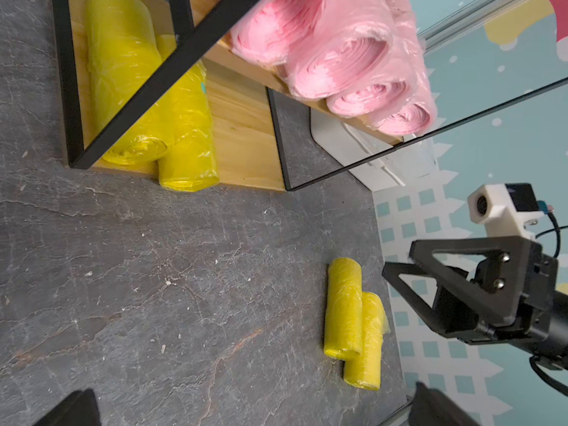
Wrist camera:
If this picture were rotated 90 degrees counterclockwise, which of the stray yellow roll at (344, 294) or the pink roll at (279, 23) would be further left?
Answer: the pink roll
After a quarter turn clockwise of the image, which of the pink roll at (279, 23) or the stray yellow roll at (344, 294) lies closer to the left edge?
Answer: the stray yellow roll
